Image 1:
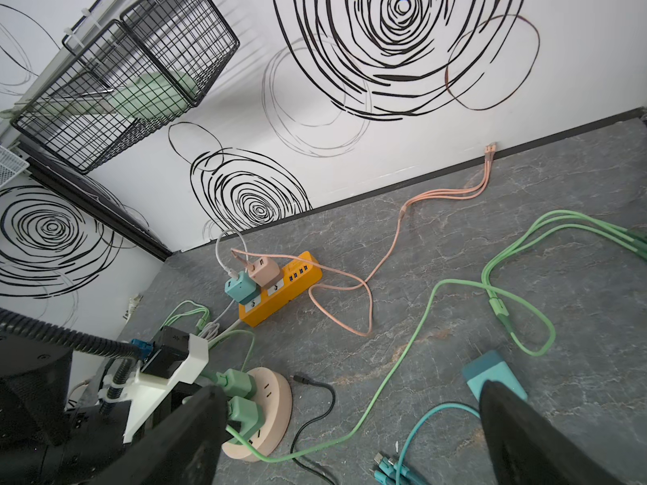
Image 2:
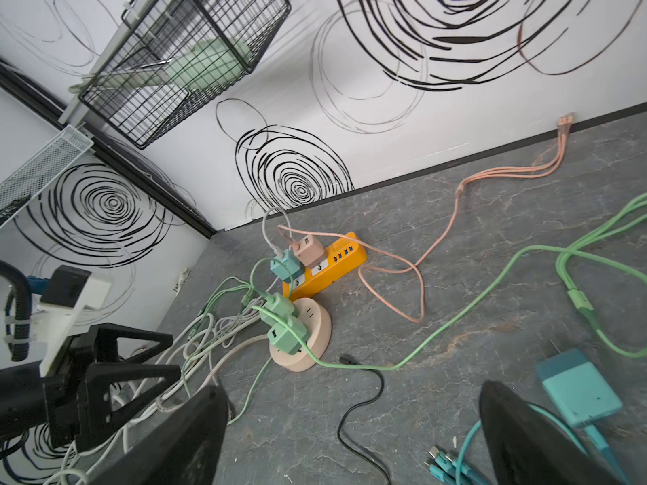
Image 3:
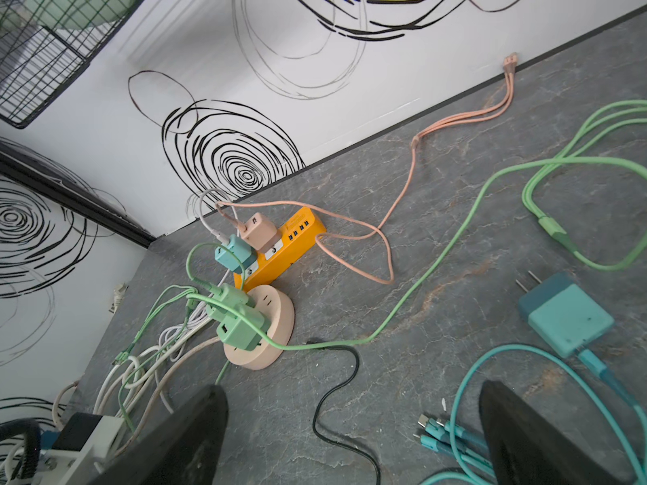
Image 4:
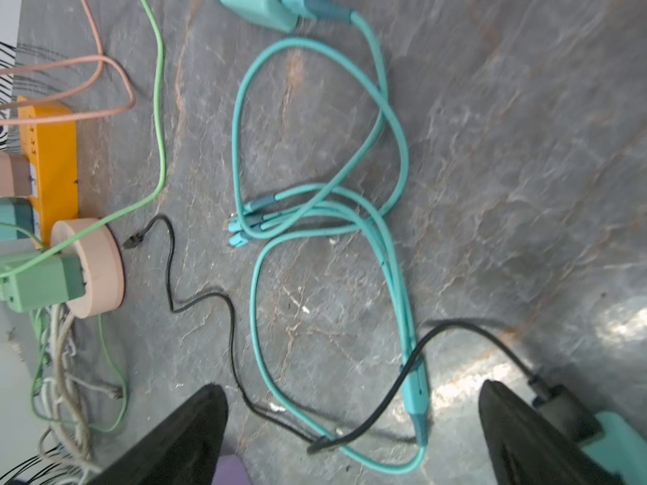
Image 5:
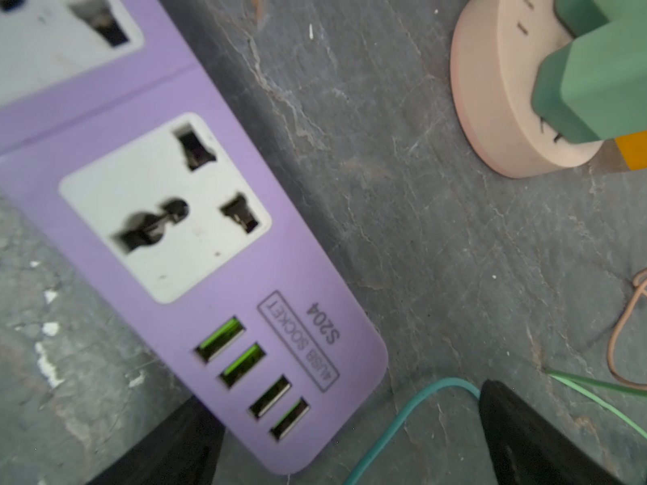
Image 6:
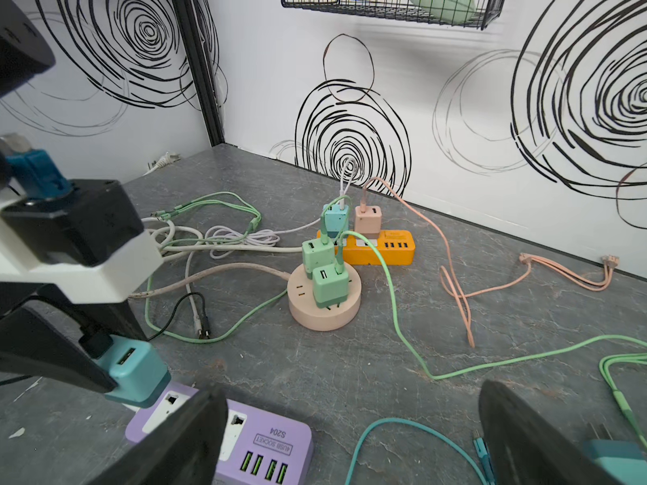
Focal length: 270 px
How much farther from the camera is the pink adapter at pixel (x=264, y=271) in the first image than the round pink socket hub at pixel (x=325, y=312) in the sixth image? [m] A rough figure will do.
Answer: 0.12 m
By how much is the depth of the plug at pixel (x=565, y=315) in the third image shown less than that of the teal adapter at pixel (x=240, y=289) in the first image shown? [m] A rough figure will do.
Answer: 0.26 m
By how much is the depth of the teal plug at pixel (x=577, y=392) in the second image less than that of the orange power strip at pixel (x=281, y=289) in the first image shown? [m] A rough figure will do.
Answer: 0.25 m
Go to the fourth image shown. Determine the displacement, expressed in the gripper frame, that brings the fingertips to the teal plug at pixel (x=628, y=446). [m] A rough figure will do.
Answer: Right: 0.10 m, down: 0.01 m and back: 0.01 m
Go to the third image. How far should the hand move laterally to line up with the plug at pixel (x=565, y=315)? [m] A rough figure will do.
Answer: Right: 0.16 m
